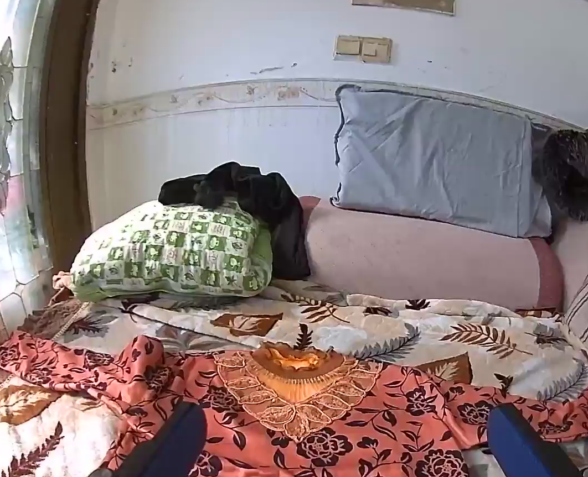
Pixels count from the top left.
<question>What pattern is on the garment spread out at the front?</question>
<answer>It has a dark floral pattern with flowers and leaves.</answer>
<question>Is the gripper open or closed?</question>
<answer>Open</answer>
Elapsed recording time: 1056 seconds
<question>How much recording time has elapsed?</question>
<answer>1056 seconds</answer>
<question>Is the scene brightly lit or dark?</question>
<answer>Brightly lit</answer>
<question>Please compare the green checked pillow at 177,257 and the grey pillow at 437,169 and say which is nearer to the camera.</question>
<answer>the green checked pillow</answer>
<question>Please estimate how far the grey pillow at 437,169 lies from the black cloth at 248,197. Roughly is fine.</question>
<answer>20 inches</answer>
